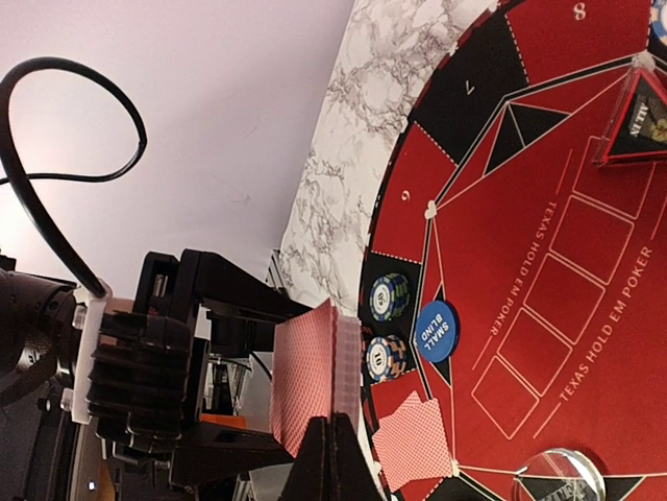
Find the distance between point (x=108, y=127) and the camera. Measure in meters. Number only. 0.551
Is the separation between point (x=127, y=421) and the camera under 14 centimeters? Yes
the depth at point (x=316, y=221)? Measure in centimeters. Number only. 55.0
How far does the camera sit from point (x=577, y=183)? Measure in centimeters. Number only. 17.0
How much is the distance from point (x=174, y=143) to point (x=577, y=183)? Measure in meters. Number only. 0.624
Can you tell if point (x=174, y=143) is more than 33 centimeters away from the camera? Yes
